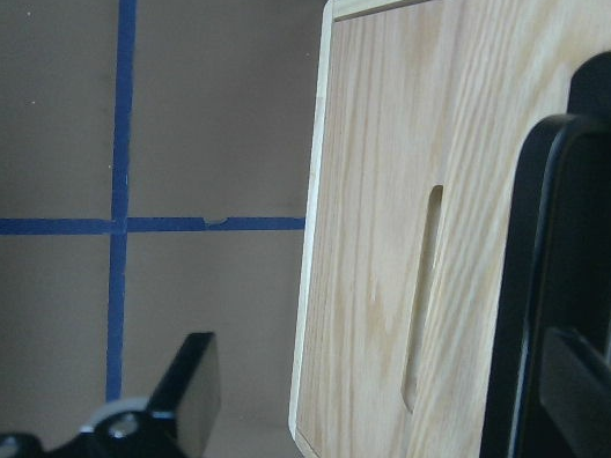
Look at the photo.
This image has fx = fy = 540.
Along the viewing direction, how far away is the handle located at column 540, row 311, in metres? 0.167
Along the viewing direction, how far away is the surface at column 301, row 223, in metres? 0.410
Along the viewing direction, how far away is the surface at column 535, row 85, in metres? 0.201
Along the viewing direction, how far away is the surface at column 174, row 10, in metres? 0.339
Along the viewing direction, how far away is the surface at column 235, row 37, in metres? 0.357
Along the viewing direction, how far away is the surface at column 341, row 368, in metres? 0.361
